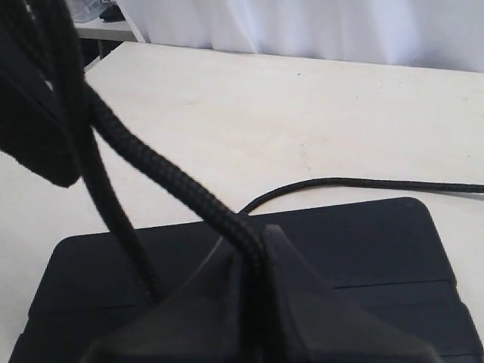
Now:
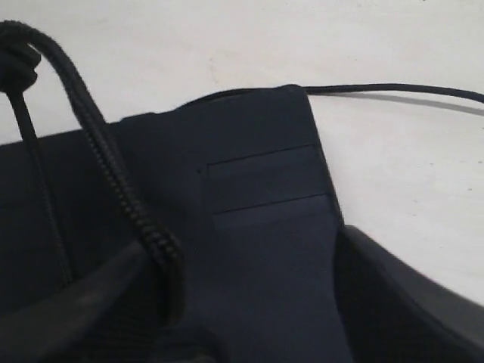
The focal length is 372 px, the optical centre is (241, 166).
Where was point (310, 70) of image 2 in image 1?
[416, 164]
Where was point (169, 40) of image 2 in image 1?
[259, 124]
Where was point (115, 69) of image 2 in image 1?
[203, 149]
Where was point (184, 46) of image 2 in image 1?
[273, 130]
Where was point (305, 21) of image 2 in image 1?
[405, 112]
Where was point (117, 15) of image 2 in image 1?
[208, 98]
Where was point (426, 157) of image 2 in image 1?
out of view
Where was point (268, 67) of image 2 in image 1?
[366, 157]
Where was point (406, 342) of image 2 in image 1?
on the gripper
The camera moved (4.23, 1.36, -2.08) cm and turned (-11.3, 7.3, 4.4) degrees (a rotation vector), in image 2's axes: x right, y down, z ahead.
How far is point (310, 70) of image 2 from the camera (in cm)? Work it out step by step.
Match in image 1: (416, 164)
Lens distortion: small
Corrected for the turn = (416, 164) rotated by (11.3, -7.3, -4.4) degrees = (361, 80)
Shift in x = 361 - 310 = 51 px
Pixels from centre = 361 - 241 = 120 px
Depth = (focal length * move right - pixels from centre * move ahead) / shift = (372 * 4.23 - 120 * (-2.08)) / 51 = (1573.56 - (-249.6)) / 51 = 1823.16 / 51 = 35.7 cm
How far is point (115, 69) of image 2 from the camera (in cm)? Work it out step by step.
Match in image 1: (203, 149)
Lens distortion: small
Corrected for the turn = (203, 149) rotated by (11.3, -7.3, -4.4) degrees = (148, 78)
Shift in x = 148 - 115 = 33 px
Pixels from centre = 148 - 241 = -93 px
Depth = (focal length * move right - pixels from centre * move ahead) / shift = (372 * 4.23 - (-93) * (-2.08)) / 33 = (1573.56 - 193.44) / 33 = 1380.12 / 33 = 41.8 cm
